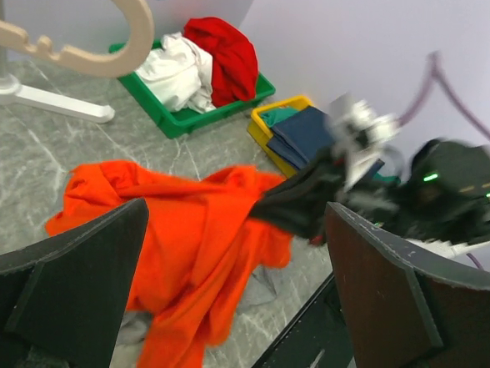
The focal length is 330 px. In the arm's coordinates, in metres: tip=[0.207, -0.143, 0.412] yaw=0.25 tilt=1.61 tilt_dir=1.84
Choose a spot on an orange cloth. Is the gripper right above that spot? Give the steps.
Orange cloth: pixel (203, 249)
Going straight down, the gripper lands at: (103, 367)
Gap right in the image ≈ 0.054 m
Gap up in the image ≈ 0.090 m
Image right, in the arm's axes = (cos(yaw), sin(yaw)) = (cos(0.25), sin(0.25)) = (0.969, 0.247)
Image up, in the arm's axes = (-sin(yaw), cos(yaw)) = (-0.247, 0.969)
Move = gap right × image right + gap up × image up = 0.054 × (0.969, 0.247) + 0.090 × (-0.247, 0.969) = (0.030, 0.101) m
New position = tip + move = (0.207, -0.143) + (0.030, 0.101) = (0.237, -0.042) m
Distance to move = √(0.030² + 0.101²) = 0.105 m
Lined up (within 0.02 m)? 0.105 ≥ 0.02, so no
